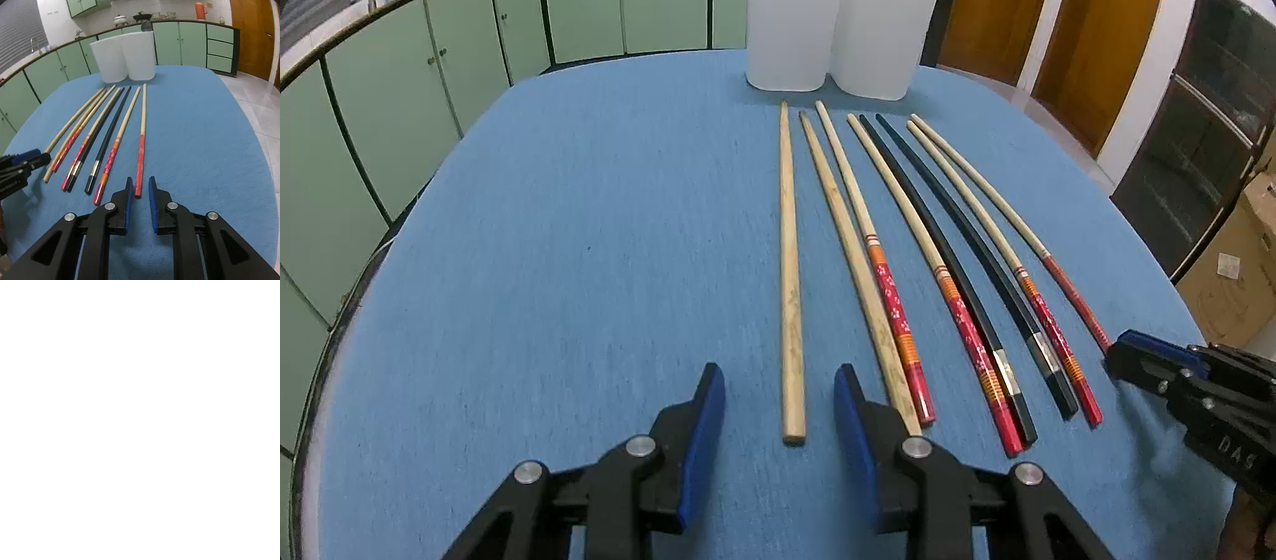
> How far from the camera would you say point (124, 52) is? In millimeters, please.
257mm
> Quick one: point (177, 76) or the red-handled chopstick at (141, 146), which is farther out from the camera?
point (177, 76)
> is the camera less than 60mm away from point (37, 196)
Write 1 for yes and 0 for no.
0
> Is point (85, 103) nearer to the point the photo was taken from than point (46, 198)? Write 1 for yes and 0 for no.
0
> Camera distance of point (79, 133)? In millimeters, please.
201mm
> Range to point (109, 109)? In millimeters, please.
231mm
